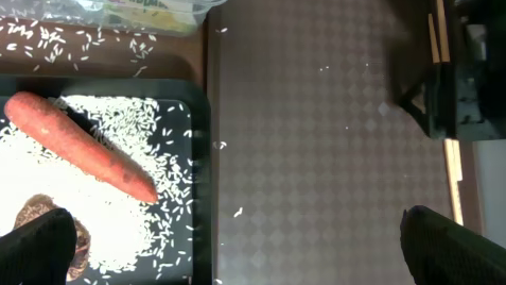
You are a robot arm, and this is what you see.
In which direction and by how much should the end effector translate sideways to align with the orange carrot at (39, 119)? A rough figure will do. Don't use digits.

Fifteen centimetres left

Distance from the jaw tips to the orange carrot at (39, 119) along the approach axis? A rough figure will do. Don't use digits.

Fifteen centimetres

